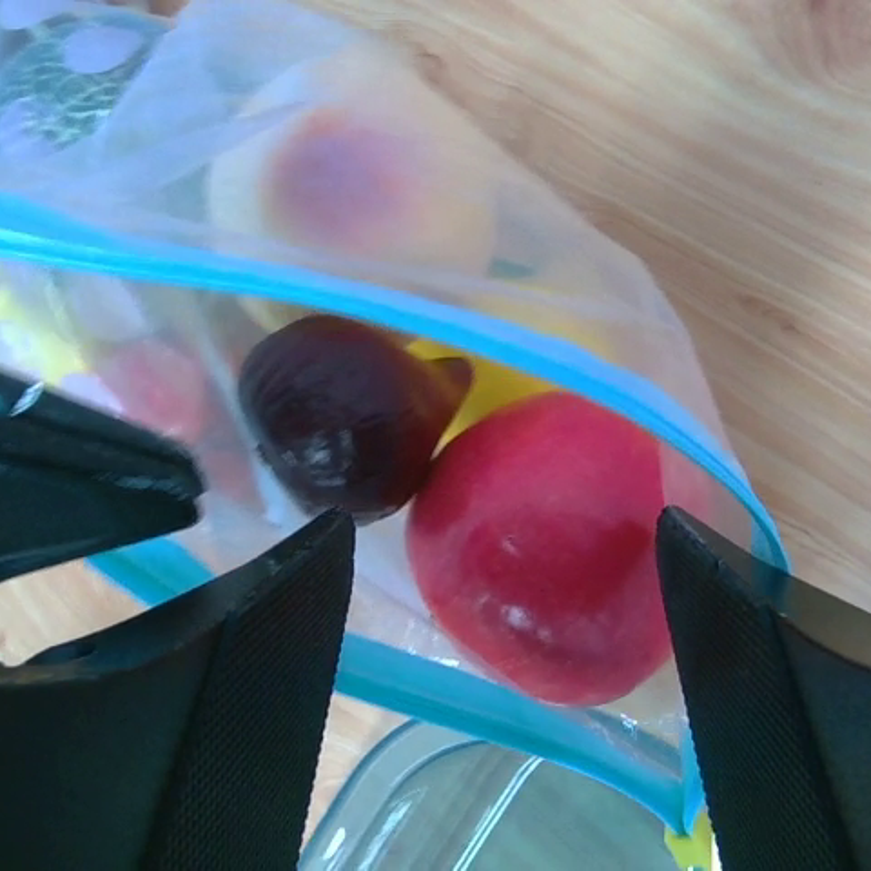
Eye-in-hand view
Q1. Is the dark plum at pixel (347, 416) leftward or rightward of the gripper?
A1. Left

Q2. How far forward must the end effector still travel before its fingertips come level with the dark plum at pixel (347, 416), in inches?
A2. ~0.6in

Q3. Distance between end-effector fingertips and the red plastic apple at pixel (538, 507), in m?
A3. ~0.008m

